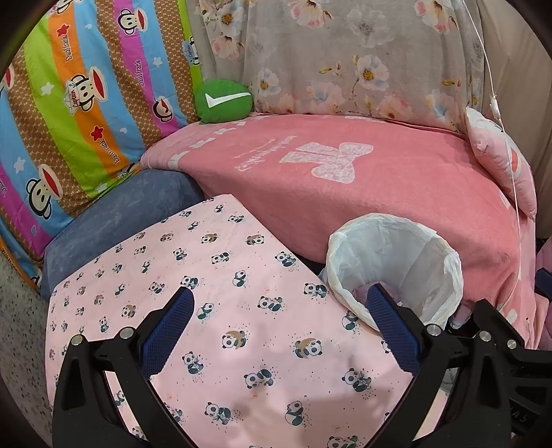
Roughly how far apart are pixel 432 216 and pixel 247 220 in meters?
0.390

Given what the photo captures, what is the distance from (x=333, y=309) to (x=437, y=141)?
2.508 ft

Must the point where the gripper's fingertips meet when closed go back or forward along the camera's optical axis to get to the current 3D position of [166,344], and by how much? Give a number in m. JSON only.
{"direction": "back", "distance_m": 0.056}

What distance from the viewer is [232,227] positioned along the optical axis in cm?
44.2

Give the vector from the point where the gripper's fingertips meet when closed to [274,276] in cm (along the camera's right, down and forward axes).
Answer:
(-1.0, 4.6, 20.6)

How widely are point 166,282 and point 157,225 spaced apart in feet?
0.671

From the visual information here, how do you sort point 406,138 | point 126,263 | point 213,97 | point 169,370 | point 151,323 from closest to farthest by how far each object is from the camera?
point 151,323 < point 169,370 < point 126,263 < point 406,138 < point 213,97

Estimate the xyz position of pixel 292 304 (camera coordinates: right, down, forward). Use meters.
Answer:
(0.017, 0.114, 0.293)

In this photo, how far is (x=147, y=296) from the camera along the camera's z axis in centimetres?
31.8

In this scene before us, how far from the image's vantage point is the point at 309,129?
2.555ft

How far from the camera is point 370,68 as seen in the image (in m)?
0.677

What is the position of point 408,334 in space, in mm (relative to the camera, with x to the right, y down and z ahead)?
(51, 43, 66)

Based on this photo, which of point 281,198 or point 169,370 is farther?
point 281,198

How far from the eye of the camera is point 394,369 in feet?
0.631

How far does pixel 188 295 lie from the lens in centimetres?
10.4

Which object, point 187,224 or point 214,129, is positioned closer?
point 187,224

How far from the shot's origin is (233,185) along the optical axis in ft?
1.971

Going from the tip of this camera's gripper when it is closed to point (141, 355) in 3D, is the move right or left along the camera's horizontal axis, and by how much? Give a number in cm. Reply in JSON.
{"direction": "left", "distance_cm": 5.3}

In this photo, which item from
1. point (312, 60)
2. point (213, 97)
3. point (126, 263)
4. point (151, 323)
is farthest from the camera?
point (213, 97)

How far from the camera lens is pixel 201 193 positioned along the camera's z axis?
81.9cm

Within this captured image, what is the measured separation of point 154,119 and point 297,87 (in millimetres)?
761

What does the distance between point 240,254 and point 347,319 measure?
0.216 meters

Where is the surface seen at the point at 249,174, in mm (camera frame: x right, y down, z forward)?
(-82, -136, 549)

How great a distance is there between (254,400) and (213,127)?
3.713 ft

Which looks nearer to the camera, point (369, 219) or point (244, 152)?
point (369, 219)

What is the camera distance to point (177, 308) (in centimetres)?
9.1

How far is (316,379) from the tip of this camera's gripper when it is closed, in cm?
17.5
